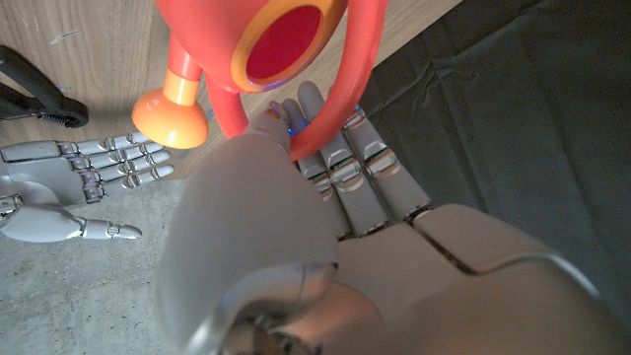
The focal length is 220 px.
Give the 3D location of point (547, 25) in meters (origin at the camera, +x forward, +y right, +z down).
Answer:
(0.295, 0.319, -0.195)

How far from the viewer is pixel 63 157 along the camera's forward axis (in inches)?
11.65

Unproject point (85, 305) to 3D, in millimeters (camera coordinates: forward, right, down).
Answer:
(612, -628, 313)

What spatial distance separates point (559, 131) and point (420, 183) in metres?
0.19

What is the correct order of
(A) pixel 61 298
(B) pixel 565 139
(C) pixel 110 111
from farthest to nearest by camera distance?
(A) pixel 61 298 > (C) pixel 110 111 > (B) pixel 565 139

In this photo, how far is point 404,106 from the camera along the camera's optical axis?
0.44 meters

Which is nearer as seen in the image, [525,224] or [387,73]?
[525,224]

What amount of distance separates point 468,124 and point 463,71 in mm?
81

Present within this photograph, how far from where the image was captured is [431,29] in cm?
39.3

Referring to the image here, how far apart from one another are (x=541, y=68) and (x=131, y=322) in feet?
3.53

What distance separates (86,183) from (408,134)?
537mm

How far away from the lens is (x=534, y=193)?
0.32 m

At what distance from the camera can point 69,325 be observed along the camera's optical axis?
0.58 meters

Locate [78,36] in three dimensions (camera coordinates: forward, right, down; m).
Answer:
(0.256, -0.271, -0.157)

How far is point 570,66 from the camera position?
11.21 inches

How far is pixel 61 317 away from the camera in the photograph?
1.897 ft

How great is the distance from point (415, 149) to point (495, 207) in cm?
15.6

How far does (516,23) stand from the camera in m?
0.32

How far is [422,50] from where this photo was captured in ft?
1.34

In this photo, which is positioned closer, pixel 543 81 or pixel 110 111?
pixel 543 81

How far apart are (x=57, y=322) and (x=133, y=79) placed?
2.168 feet

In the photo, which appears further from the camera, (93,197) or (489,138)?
(489,138)

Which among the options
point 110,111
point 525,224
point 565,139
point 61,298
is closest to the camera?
point 565,139
